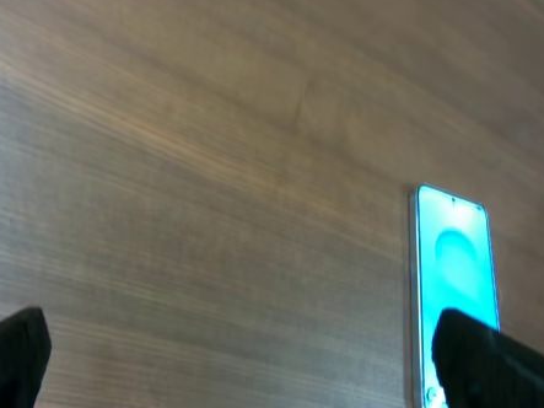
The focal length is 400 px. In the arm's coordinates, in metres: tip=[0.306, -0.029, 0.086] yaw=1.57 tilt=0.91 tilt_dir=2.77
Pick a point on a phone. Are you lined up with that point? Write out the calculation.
Phone: at (451, 264)
Going straight down, the gripper lands at: (149, 333)
Offset right in the picture ≈ 0.196 m
Offset up in the picture ≈ 0.045 m
Picture right, in the arm's axes = (cos(yaw), sin(yaw)) = (cos(1.57), sin(1.57)) = (0.001, 1.000)
Picture up, in the arm's axes = (-sin(yaw), cos(yaw)) = (-1.000, 0.001)
Move = offset right * picture right + offset up * picture up = 0.196 * (0.001, 1.000) + 0.045 * (-1.000, 0.001) = (-0.045, 0.196) m
Target = tip + move = (0.306, -0.029) + (-0.045, 0.196) = (0.261, 0.167) m
Distance to move = sqrt((-0.045)^2 + 0.196^2) = 0.201 m
Lined up (within 0.02 m)? 0.201 >= 0.02, so no
